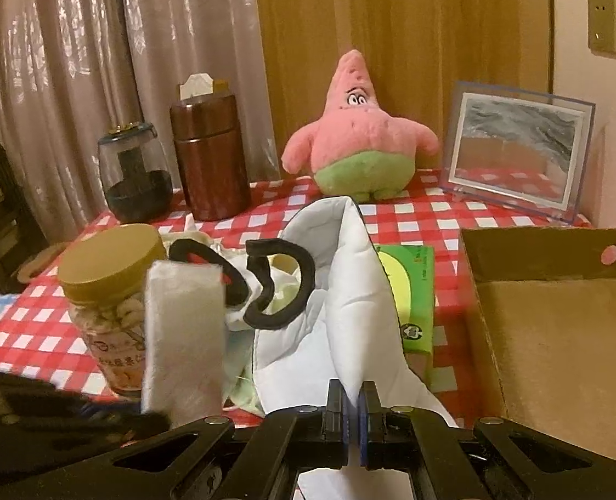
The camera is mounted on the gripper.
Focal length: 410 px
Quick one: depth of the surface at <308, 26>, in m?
0.632 m
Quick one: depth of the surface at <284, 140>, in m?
0.744 m
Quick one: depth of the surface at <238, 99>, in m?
1.588 m
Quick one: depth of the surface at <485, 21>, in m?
0.577 m
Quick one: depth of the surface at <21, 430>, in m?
0.130 m
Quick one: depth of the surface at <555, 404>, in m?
0.256 m
